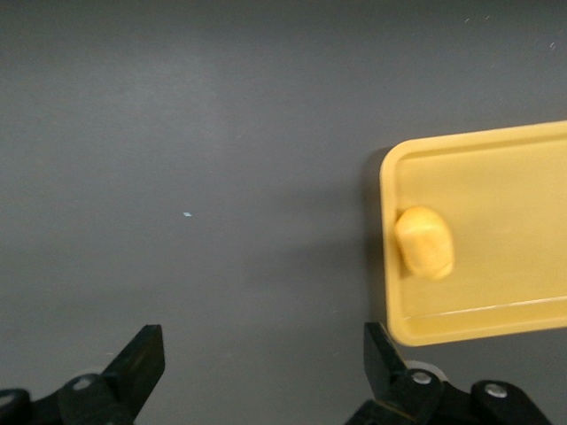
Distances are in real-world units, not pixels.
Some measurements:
straight-line distance pixel 534,345 to pixel 43,70 - 0.71 m
straight-line distance pixel 430,303 to pixel 434,81 - 0.28 m
straight-line distance pixel 104,195 to pixel 368,247 - 0.33 m
lens-to-pixel 104,195 distance - 0.41 m
